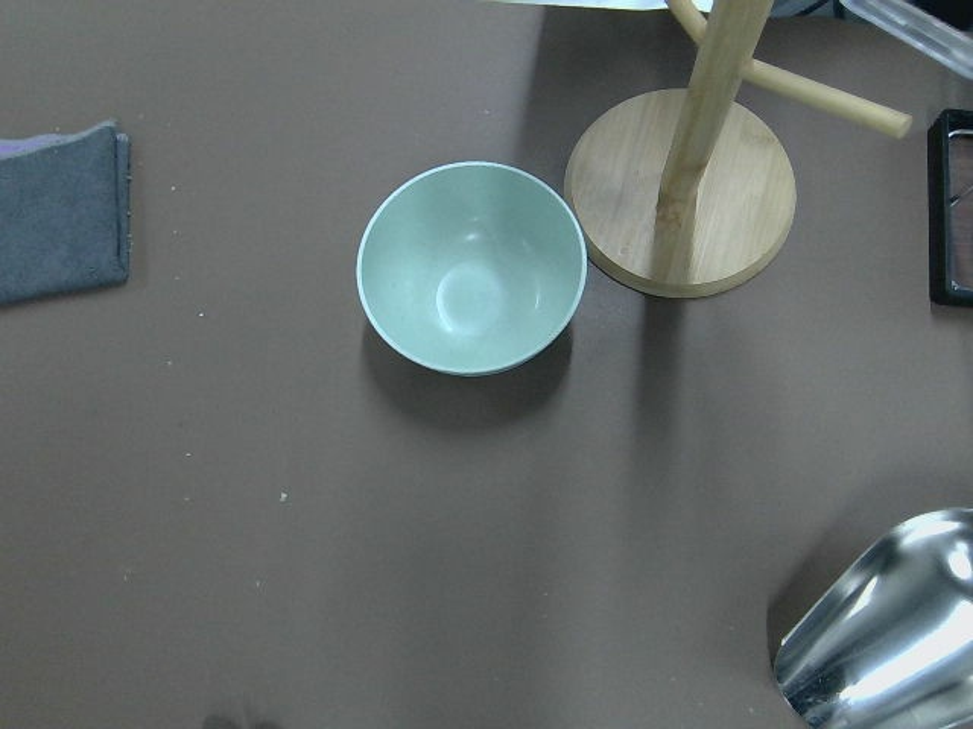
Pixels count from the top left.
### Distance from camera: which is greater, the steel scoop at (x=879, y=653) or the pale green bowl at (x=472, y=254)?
The pale green bowl

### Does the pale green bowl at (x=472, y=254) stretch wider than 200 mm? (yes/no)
No

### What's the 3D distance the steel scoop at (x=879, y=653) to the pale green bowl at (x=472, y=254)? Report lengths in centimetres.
32.2 cm

